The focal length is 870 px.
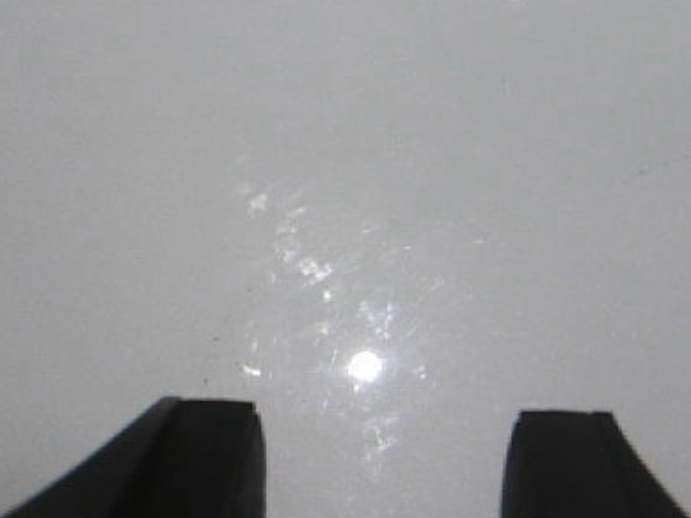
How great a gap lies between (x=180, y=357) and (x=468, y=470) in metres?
0.136

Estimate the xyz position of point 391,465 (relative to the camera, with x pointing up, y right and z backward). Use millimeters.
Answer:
(-83, 19, -347)

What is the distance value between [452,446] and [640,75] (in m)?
0.241

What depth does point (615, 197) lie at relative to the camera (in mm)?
418

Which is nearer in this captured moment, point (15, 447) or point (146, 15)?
point (15, 447)

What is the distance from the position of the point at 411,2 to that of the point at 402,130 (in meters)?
0.108

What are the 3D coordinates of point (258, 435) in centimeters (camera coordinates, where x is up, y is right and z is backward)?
(-2.3, -1.1, -11.5)

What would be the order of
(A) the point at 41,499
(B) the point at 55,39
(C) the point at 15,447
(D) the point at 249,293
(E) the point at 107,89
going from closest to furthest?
(A) the point at 41,499 < (C) the point at 15,447 < (D) the point at 249,293 < (E) the point at 107,89 < (B) the point at 55,39

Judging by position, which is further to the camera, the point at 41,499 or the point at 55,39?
the point at 55,39

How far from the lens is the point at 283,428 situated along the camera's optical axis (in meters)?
0.363

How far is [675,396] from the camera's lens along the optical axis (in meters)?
0.352

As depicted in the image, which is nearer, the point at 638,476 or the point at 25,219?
the point at 638,476

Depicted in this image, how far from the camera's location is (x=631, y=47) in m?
0.481

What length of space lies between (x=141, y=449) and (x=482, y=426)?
0.270 m

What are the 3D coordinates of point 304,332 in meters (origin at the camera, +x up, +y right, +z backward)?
(-0.033, -0.018, -0.390)

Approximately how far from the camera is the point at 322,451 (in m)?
0.354

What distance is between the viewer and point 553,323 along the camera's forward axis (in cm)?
37.9

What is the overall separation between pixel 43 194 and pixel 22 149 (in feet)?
0.126

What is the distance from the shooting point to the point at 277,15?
1.743 feet

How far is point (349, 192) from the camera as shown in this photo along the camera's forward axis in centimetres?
43.8

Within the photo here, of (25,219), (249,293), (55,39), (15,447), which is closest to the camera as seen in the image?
(15,447)

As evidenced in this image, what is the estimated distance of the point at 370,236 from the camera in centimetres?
41.9

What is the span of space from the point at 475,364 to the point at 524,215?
0.285ft
